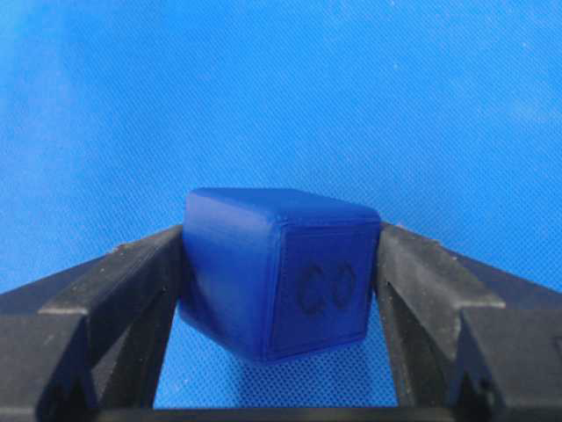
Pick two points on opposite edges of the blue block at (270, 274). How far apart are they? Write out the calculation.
Actual size ≈ 4.5 cm
Endpoints: (191, 270), (371, 281)
Size in pixels = sqrt((371 - 191)^2 + (281 - 270)^2) = 180 px
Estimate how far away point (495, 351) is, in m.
0.08
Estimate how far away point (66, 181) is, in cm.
20.0
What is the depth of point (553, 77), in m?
0.20
